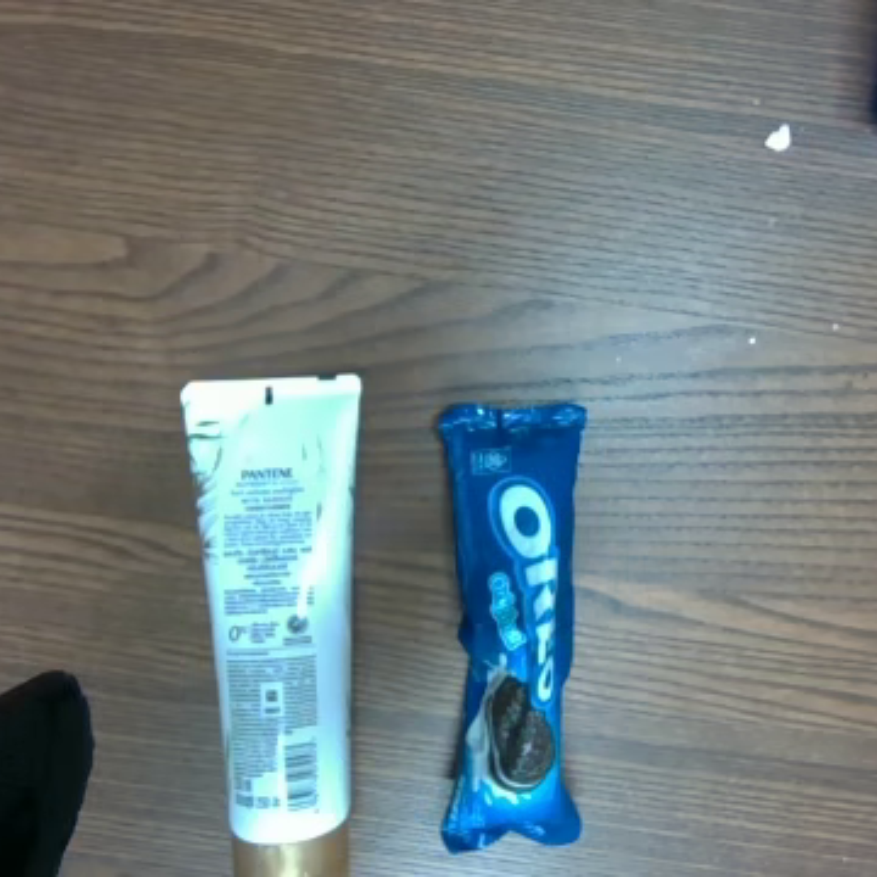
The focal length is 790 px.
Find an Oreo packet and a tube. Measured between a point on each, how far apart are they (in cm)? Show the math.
Oreo packet: at (510, 449), depth ≈ 32.8 cm
Tube: at (274, 427), depth ≈ 33.8 cm
Offset across the image ≈ 10.1 cm
Depth offset = 33.8 − 32.8 = 1.0 cm
Distance = √(offset across the image² + depth offset²) = √(10.1² + 1.0²) = 10.1 cm
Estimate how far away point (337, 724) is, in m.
0.329
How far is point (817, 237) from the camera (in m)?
0.351
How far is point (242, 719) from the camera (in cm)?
31.9
